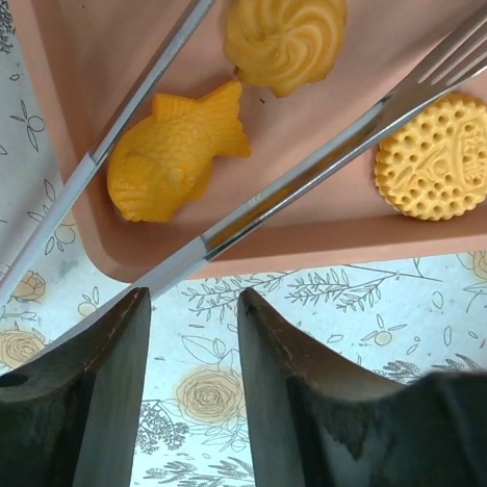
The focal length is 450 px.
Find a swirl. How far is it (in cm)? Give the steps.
Pixel: (284, 34)
Opposite edges: (224, 42), (342, 42)
Size in pixels = 342 - 224 = 118 px
True size: about 4.0 cm
Depth = focal length * true size / size in pixels = 450 * 4.0 / 118 = 15.3 cm
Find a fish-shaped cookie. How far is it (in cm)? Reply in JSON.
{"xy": [176, 155], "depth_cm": 16.2}
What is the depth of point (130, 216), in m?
0.170
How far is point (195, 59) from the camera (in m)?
0.163
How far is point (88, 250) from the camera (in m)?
0.171
